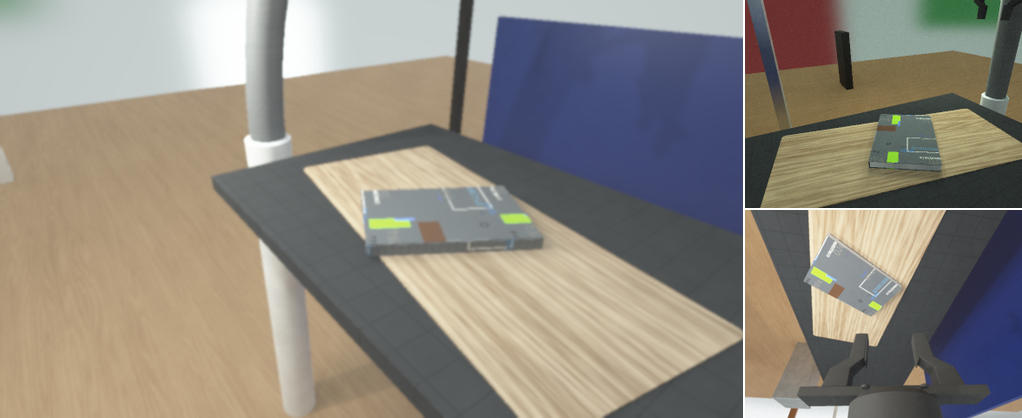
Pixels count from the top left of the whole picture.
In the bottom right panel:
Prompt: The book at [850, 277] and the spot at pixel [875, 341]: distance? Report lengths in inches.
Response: About 12.9 in apart.

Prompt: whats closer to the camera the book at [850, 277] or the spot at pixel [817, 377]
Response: The book at [850, 277] is closer to the camera.

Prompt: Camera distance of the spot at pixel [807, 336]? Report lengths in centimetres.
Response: Maybe 65.0 cm.

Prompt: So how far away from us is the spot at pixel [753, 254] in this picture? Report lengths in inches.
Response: Roughly 47.9 in.

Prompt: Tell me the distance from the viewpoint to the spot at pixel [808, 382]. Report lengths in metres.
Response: Roughly 1.816 m from the viewpoint.

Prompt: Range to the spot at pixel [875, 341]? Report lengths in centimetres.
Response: I'd estimate 65.9 cm.

